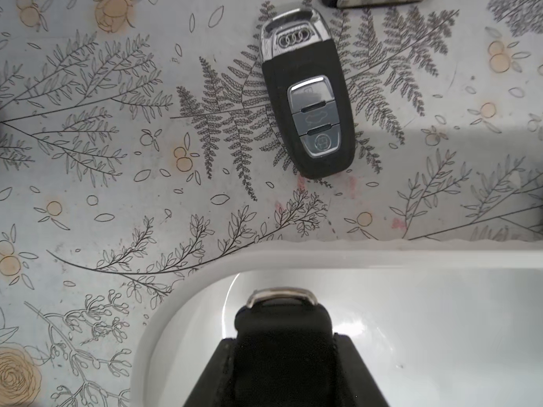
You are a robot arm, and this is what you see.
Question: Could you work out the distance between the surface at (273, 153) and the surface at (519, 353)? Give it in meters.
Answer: 0.182 metres

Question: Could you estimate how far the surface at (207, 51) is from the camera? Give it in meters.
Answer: 0.145 metres

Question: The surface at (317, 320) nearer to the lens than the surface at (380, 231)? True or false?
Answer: true

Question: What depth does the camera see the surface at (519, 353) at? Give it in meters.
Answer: 0.153 metres

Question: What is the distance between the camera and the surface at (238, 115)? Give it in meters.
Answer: 0.148 metres

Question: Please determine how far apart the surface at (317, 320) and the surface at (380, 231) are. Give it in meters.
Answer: 0.086 metres

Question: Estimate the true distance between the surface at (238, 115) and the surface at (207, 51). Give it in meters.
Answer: 0.036 metres

